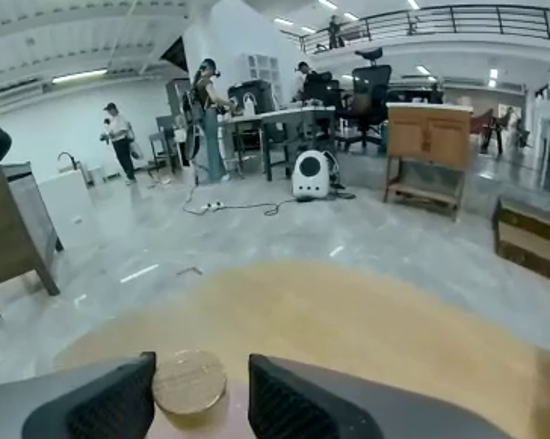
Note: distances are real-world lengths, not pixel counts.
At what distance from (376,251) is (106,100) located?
6.218 meters

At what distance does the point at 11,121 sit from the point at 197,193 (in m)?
5.274

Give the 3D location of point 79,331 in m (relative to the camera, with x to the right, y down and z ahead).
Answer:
(-0.796, 0.473, 0.647)

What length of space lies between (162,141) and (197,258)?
3985 millimetres

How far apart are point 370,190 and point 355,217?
2.448ft

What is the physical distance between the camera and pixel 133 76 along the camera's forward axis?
14.941 feet

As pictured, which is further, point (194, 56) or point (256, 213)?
point (194, 56)

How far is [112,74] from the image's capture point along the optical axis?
4.187 metres

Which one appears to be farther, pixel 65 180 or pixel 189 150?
pixel 189 150

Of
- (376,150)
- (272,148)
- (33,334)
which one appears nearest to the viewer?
(33,334)

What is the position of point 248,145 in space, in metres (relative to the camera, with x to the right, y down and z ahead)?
(-0.365, -1.129, 3.436)

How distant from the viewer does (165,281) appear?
3.331ft

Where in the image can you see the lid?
(189, 383)

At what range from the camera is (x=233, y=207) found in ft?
6.595

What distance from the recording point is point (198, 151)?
9.577 ft

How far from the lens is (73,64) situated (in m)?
2.930

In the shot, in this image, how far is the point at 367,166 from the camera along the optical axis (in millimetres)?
2324

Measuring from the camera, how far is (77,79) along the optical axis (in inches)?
142.70
